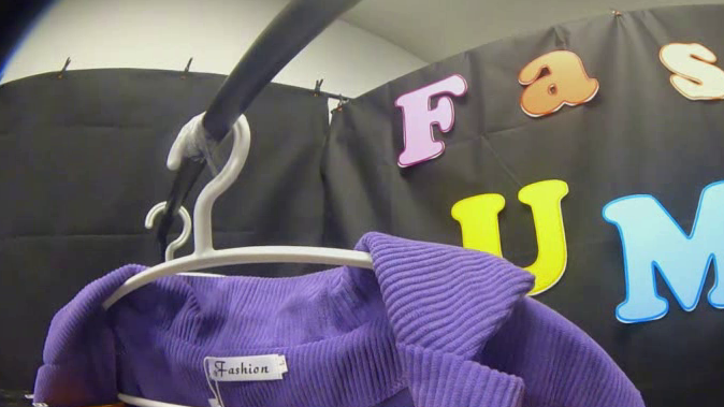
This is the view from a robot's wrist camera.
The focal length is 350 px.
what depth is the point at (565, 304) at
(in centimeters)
Roughly 68.3cm.
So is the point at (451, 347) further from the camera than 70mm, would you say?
Yes.
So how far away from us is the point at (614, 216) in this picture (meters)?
Roughly 0.640m.
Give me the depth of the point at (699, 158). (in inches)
Roughly 19.8in.
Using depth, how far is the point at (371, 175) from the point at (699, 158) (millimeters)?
Roughly 1062mm.
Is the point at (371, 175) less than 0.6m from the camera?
No.
